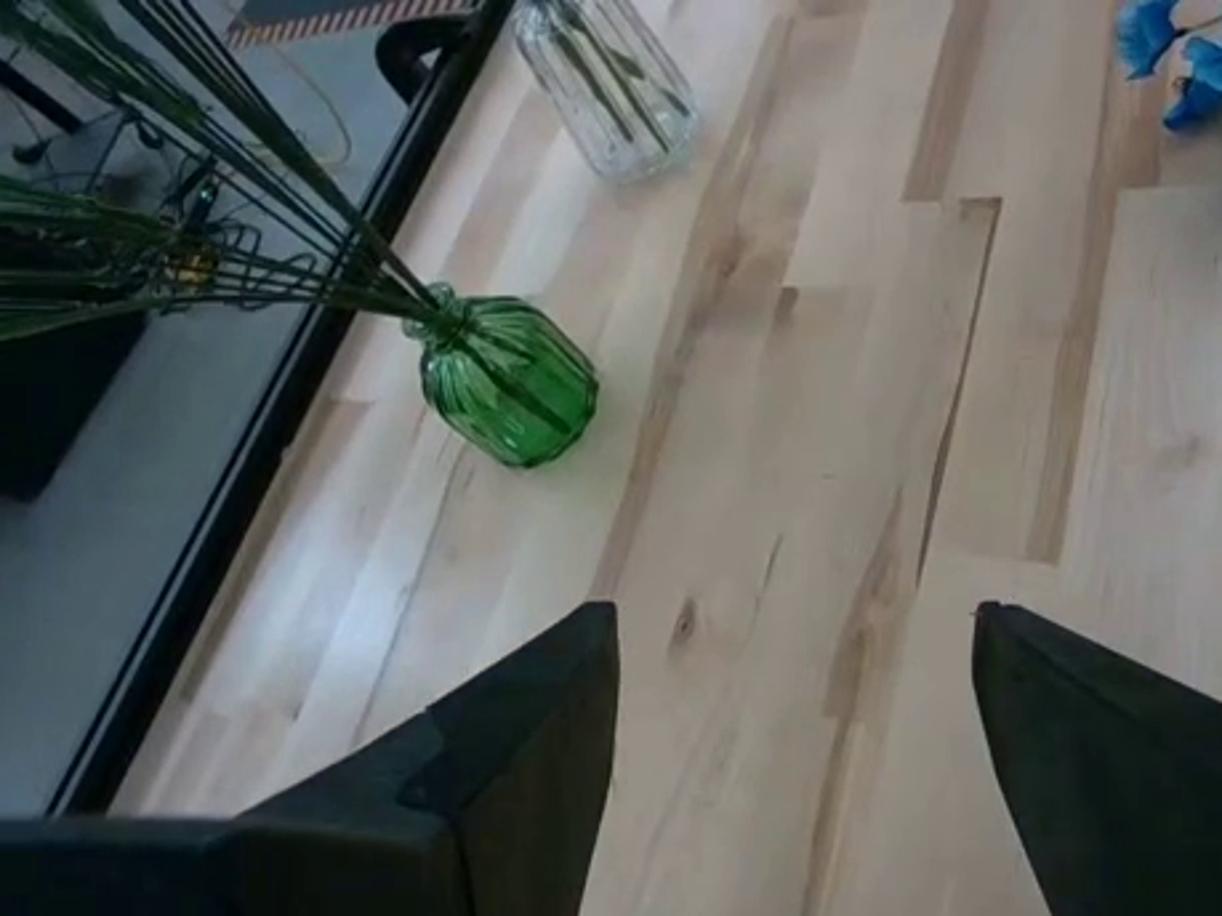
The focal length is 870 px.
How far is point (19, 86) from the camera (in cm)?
281.1
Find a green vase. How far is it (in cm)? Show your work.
Position in the image: (509, 374)
Endpoints: (437, 310), (571, 443)
Size in the image = √((571 − 437)² + (443 − 310)²) = 189 px
Actual size ≈ 8.1 cm
Depth = focal length × actual size / size in the image = 870 × 8.1 / 189 = 37.3 cm
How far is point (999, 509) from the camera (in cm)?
29.5
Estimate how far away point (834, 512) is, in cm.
32.1
